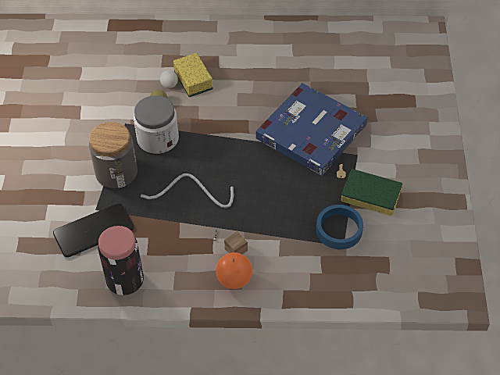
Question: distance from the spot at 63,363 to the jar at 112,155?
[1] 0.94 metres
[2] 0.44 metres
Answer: [1] 0.94 metres

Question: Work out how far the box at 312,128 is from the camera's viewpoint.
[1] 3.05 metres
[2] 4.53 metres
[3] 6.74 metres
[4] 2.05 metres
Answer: [4] 2.05 metres

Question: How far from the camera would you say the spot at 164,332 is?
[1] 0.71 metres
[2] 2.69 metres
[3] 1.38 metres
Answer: [2] 2.69 metres

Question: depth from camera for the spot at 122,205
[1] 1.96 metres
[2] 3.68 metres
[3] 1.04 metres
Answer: [1] 1.96 metres

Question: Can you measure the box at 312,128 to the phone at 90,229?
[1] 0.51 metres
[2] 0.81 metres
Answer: [1] 0.51 metres

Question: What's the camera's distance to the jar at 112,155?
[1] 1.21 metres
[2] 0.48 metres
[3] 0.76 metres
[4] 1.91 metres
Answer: [4] 1.91 metres

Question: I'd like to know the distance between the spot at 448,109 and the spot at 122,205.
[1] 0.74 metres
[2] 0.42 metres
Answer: [1] 0.74 metres

